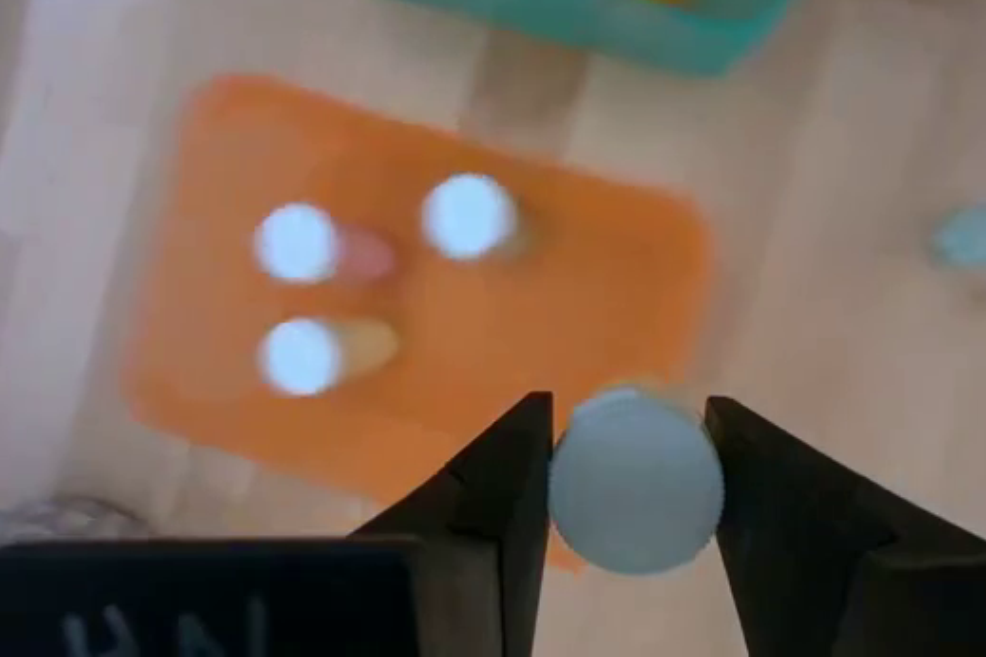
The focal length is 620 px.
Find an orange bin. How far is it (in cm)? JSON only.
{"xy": [567, 318], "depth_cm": 26.7}
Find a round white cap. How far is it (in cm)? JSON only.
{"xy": [635, 477], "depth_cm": 9.0}
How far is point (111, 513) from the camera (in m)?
0.285
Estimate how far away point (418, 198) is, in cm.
27.0
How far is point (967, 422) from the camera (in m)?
0.251
